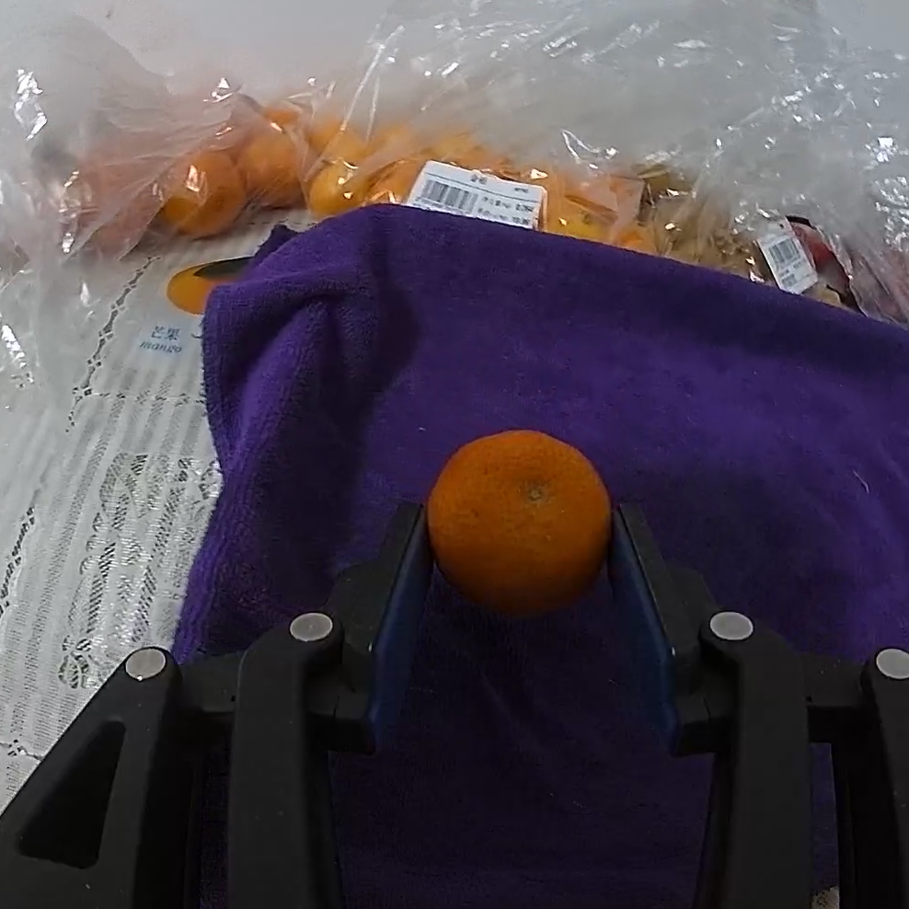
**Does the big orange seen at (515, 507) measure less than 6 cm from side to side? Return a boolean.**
True

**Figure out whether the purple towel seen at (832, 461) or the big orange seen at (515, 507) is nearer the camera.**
The big orange.

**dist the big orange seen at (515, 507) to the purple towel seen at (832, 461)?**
~15.7 cm.

